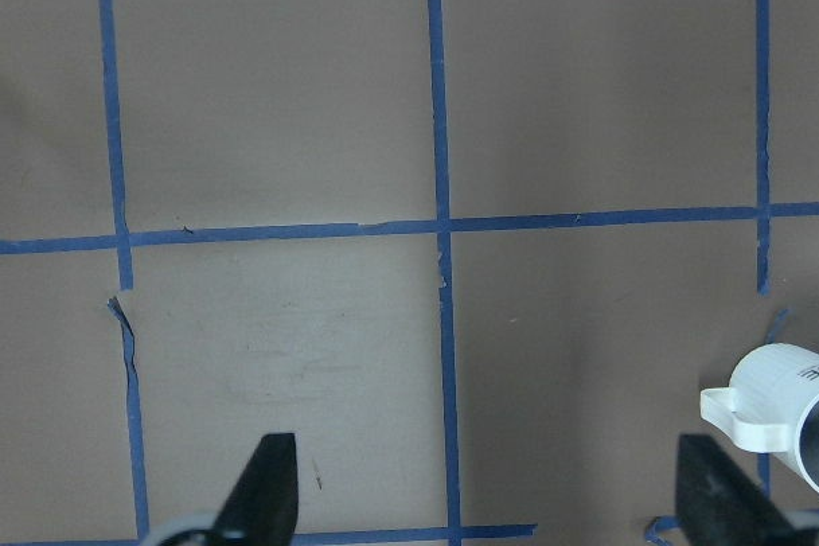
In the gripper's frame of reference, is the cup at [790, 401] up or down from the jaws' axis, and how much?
down: 8.2cm
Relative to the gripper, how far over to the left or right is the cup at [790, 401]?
right: 21.4cm
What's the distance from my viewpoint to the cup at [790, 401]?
approximately 39.8cm
